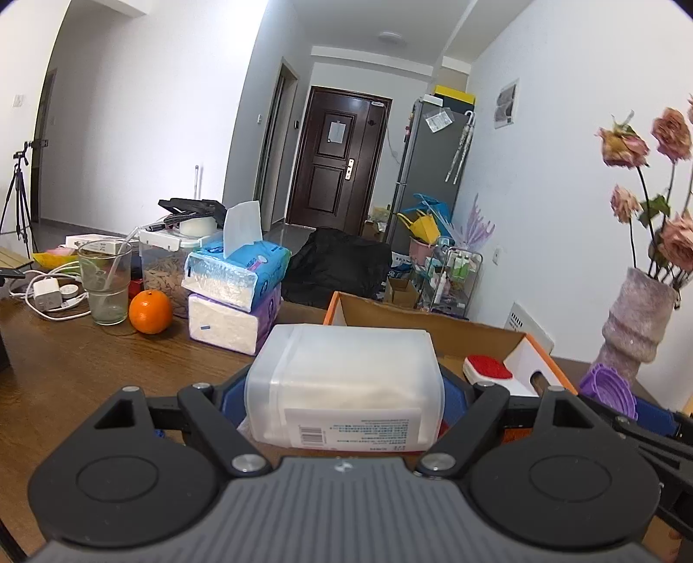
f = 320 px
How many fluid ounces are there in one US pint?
16 US fluid ounces
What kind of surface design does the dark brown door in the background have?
Raised panels
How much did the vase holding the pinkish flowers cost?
I can't tell what the vase cost just from looking at it.
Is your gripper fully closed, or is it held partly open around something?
Partly open, around an object
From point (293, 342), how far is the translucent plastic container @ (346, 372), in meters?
Approximately 0.03 metres
